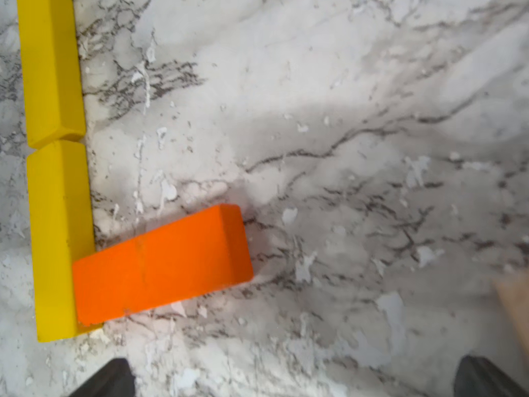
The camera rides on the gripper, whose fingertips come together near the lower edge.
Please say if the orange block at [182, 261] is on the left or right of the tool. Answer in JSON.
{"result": "left"}
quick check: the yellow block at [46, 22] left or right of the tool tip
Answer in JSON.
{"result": "left"}
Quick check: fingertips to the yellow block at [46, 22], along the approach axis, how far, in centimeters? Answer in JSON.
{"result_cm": 13.8}
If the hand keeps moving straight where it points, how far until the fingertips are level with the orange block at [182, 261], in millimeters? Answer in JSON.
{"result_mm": 43}
